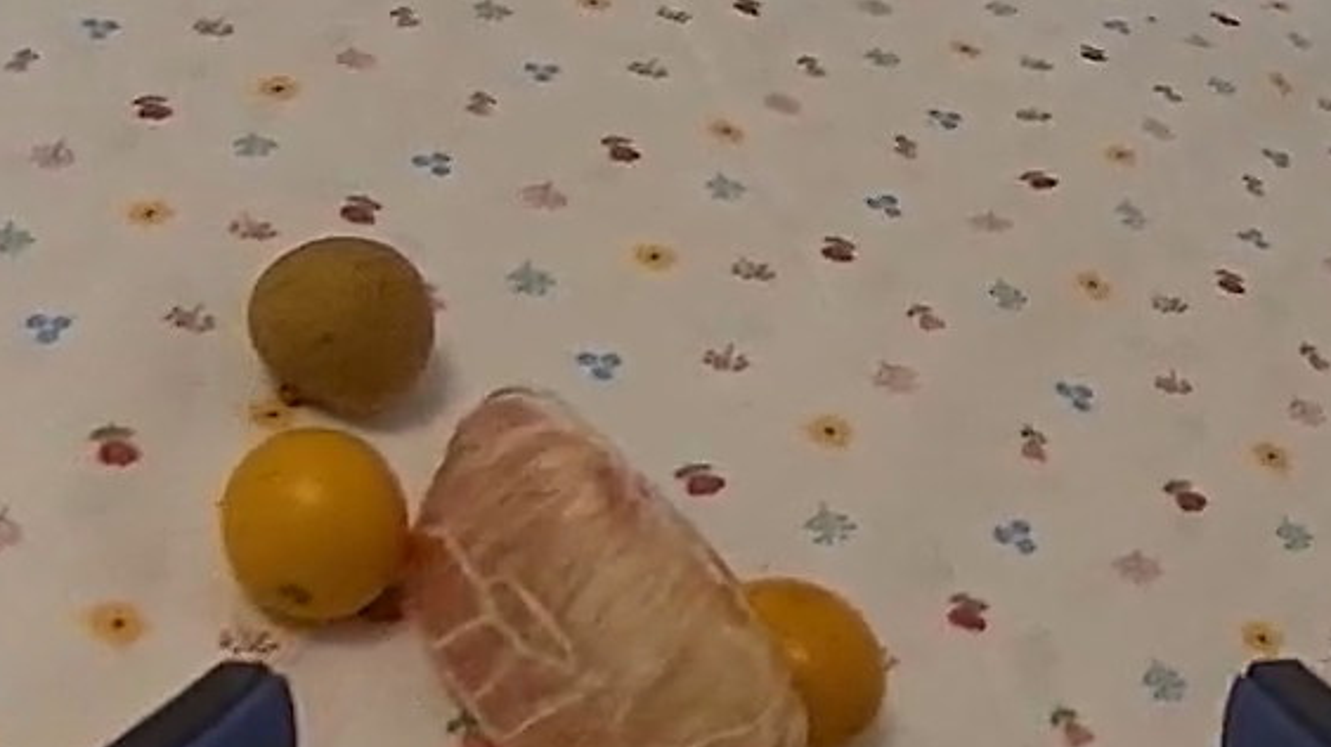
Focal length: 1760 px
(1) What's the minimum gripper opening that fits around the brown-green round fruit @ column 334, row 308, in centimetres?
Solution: 2.8
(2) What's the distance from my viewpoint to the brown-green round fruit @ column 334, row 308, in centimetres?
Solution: 25.2
